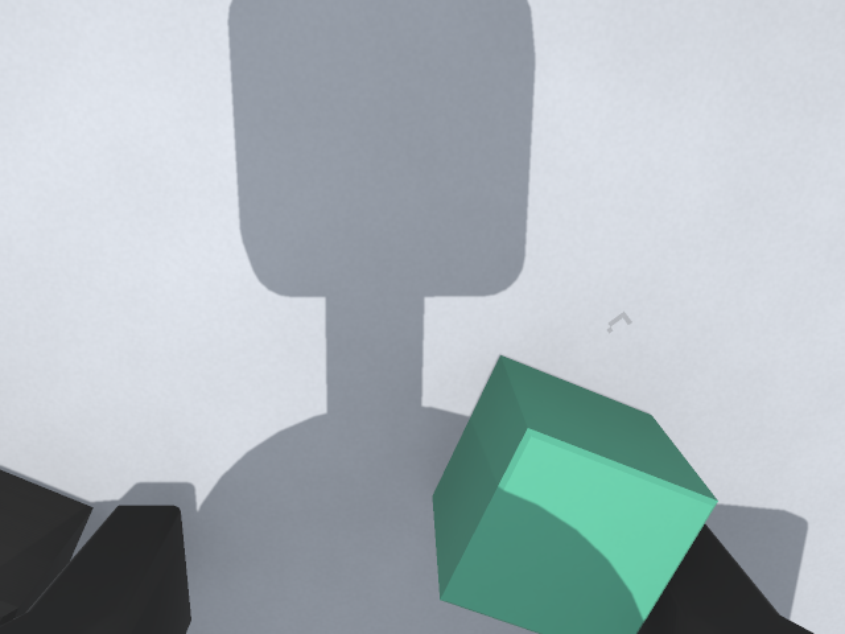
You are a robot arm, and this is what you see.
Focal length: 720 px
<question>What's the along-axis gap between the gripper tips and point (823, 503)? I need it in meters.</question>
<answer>0.010m</answer>
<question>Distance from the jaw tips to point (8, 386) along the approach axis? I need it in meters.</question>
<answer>0.008m</answer>
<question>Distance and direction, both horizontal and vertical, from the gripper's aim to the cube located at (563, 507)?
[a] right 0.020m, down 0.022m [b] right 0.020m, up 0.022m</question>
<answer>b</answer>
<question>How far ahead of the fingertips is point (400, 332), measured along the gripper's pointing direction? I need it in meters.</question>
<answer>0.009m</answer>
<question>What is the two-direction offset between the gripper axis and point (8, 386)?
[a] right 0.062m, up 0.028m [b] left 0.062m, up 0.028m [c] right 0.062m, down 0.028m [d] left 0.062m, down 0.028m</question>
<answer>b</answer>
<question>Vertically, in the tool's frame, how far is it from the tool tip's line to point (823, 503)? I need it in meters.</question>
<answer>Up 0.005m</answer>
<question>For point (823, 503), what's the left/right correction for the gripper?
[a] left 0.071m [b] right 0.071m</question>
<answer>b</answer>
